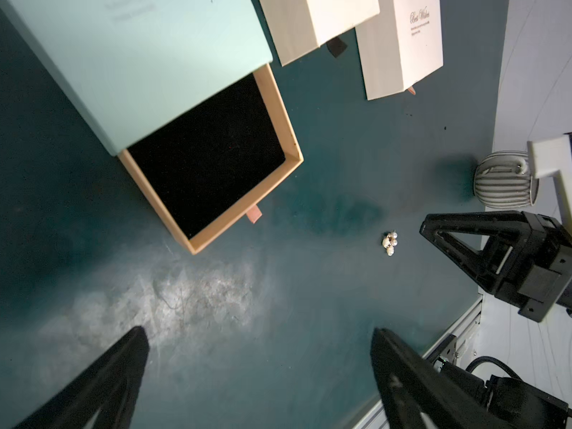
A straight line from the surface at (359, 251) to the cream box @ (403, 48) would be 7.0 in long.
The distance from the camera to the cream box @ (403, 48) comes out to 8.2 in.
The open jewelry box drawer @ (214, 163) is at a depth of 5.4 in.
The image puts the surface at (277, 209) at a depth of 7.3 in.
